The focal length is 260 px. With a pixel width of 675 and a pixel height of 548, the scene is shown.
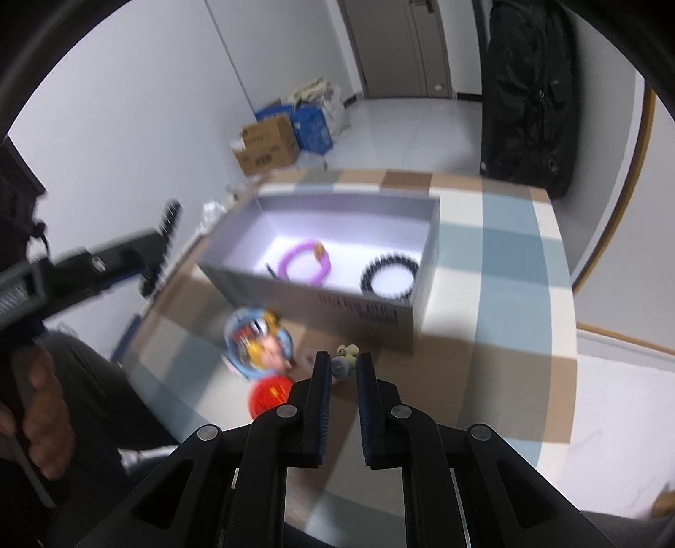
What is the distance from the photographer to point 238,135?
3.458ft

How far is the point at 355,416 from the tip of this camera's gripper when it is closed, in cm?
5.1

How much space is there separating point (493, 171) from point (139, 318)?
118.0 cm

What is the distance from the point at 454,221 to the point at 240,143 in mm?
1103

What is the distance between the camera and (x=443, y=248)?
0.221 m

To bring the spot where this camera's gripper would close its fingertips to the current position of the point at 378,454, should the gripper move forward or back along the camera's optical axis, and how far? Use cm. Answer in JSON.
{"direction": "back", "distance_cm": 6.6}

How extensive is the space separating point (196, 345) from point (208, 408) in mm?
68

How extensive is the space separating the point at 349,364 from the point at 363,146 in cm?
147.1

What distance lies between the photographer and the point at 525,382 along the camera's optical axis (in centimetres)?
13.5

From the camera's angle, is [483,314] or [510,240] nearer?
[483,314]

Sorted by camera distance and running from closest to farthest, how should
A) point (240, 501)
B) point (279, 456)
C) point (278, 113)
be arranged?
point (240, 501) → point (279, 456) → point (278, 113)

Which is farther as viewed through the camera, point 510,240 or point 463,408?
point 510,240

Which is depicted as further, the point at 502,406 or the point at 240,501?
the point at 502,406

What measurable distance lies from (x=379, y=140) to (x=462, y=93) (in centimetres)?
122.2

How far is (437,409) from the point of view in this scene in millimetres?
145

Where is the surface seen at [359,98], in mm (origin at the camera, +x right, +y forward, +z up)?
(144, 2013, 1893)

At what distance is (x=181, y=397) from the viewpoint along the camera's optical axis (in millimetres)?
190

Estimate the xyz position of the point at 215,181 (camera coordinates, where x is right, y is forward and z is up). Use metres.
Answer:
(-0.599, 1.027, 0.520)

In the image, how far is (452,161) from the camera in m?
1.049

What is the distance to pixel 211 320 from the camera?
235mm

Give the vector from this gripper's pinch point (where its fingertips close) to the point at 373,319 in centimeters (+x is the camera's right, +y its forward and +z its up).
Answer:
(1.6, 2.0, 2.1)

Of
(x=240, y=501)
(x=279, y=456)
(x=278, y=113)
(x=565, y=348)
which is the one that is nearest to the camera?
(x=240, y=501)

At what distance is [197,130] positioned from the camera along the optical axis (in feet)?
2.772

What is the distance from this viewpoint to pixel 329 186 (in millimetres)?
329

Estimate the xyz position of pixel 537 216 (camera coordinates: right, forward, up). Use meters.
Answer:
(0.207, 0.213, 0.082)

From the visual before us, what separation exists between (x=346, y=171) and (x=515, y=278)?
0.884ft

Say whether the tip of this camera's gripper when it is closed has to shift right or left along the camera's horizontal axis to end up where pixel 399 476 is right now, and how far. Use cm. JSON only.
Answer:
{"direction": "right", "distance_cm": 3.2}
